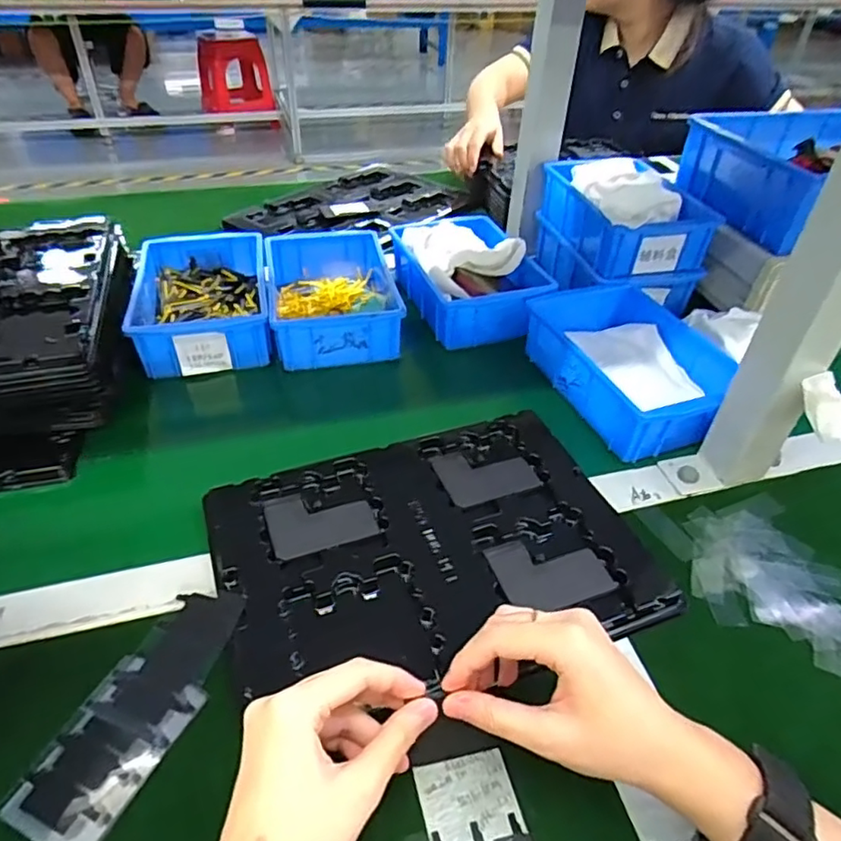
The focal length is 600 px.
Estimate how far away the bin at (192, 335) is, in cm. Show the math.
Endpoints: (122, 325), (269, 325)
Actual span ≈ 16.9 cm
Span in pixels = 269 − 122 = 147 px
Distance = focal length × actual span / span in pixels = 600 × 16.9 / 147 = 69.0 cm
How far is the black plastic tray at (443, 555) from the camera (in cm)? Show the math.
Endpoints: (235, 682), (666, 572)
Actual span ≈ 33.2 cm
Span in pixels = √((666 − 235)² + (682 − 572)²) = 445 px
Distance = focal length × actual span / span in pixels = 600 × 33.2 / 445 = 44.8 cm
